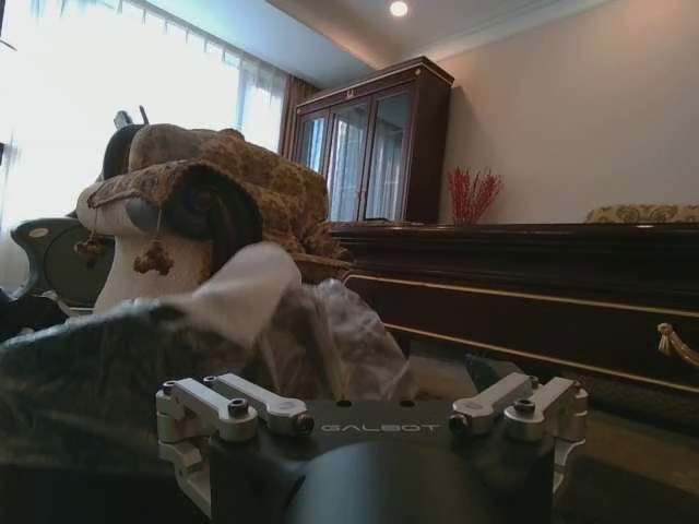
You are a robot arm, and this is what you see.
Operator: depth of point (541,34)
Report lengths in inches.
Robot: roughly 116.0 in
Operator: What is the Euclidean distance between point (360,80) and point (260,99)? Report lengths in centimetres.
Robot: roughly 112.7 cm
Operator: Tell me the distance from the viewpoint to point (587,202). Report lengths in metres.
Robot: roughly 2.608 m
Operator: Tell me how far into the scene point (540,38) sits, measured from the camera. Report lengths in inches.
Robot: roughly 116.2 in
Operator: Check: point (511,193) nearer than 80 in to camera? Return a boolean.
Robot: false
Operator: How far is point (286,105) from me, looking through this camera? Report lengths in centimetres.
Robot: roughly 429.0 cm
